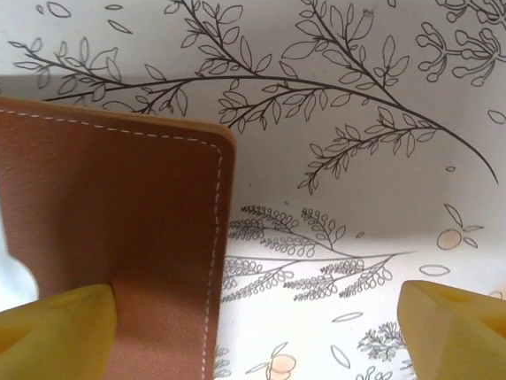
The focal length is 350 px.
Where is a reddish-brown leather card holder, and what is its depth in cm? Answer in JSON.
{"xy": [114, 198], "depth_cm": 8.9}
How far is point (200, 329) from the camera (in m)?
0.10
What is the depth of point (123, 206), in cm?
8.9
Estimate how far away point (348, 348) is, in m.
0.13
